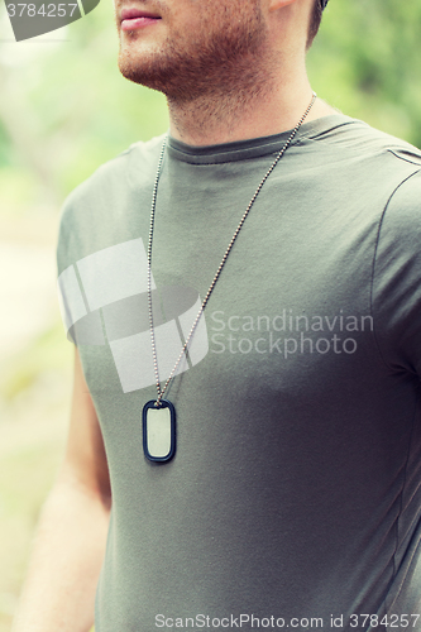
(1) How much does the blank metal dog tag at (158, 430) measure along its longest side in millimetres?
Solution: 53
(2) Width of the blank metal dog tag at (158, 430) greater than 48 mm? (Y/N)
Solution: N
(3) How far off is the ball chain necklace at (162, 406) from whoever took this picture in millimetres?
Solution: 796
